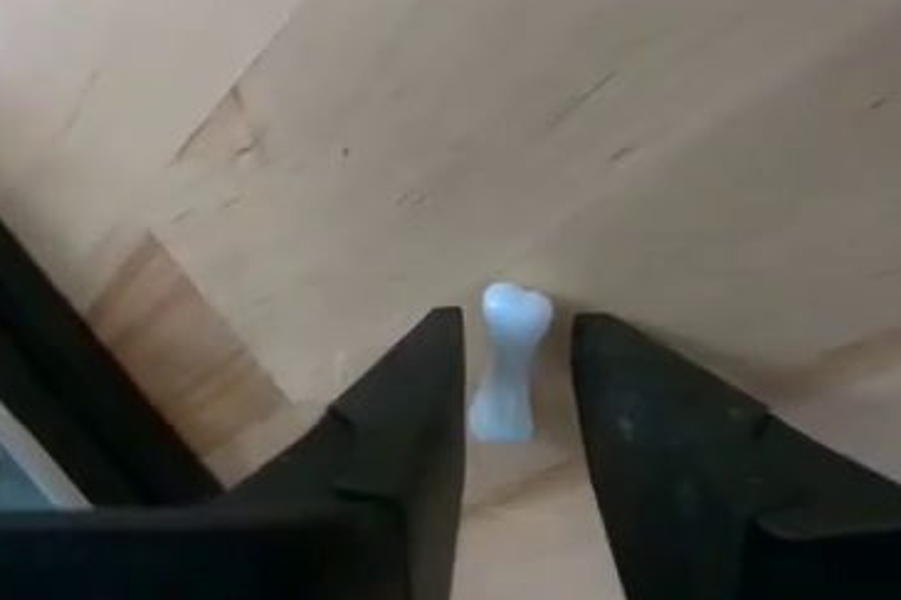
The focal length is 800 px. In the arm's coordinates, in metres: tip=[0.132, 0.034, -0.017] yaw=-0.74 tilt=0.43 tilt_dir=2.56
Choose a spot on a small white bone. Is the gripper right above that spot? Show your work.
Small white bone: pixel (504, 364)
Where the gripper would land: (527, 344)
Gap right in the image ≈ -0.003 m
Gap up in the image ≈ -0.004 m
Image right, in the arm's axes = (cos(yaw), sin(yaw)) = (cos(-0.74), sin(-0.74)) = (0.738, -0.674)
Image up, in the arm's axes = (-sin(yaw), cos(yaw)) = (0.674, 0.738)
Move = gap right × image right + gap up × image up = -0.003 × (0.738, -0.674) + (-0.004) × (0.674, 0.738) = (-0.005, -0.001) m
Goal = tip + move = (0.132, 0.034) + (-0.005, -0.001) = (0.127, 0.033) m
Length of the move = √((-0.005)² + (-0.001)²) = 0.005 m
Lined up (within 0.02 m)? 0.005 < 0.02, so yes
